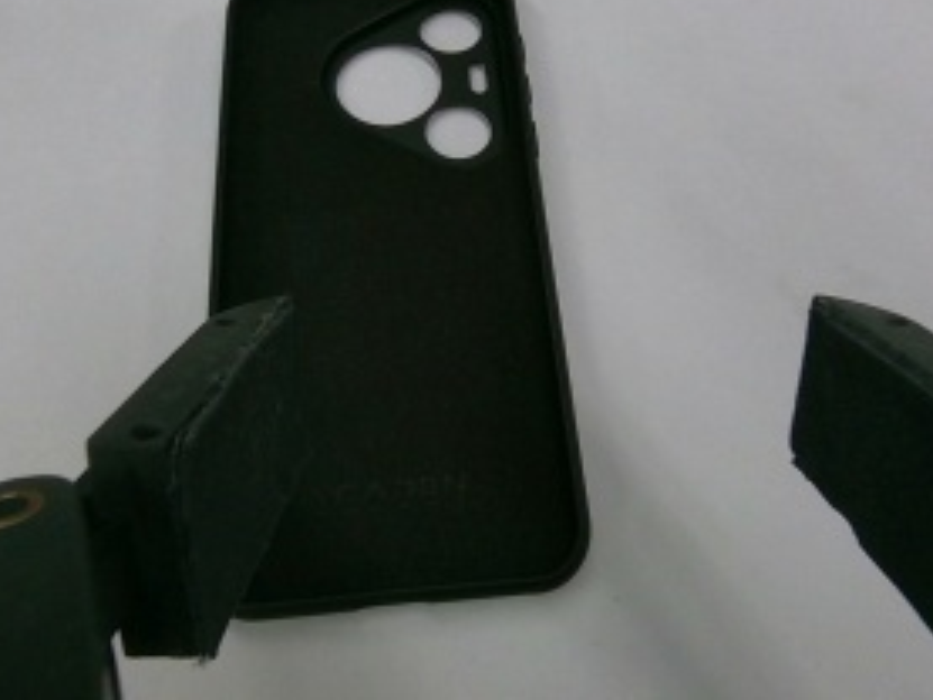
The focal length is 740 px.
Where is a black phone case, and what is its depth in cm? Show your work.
Position in the image: (368, 227)
Edge pixels: (213, 299), (552, 270)
Apparent size = √((552 − 213)² + (299 − 270)²) = 340 px
Actual size ≈ 8.1 cm
Distance from the camera = focal length × actual size ÷ apparent size = 740 × 8.1 ÷ 340 = 17.6 cm
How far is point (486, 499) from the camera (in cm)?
15.5
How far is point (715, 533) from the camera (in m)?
0.15
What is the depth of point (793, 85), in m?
0.21
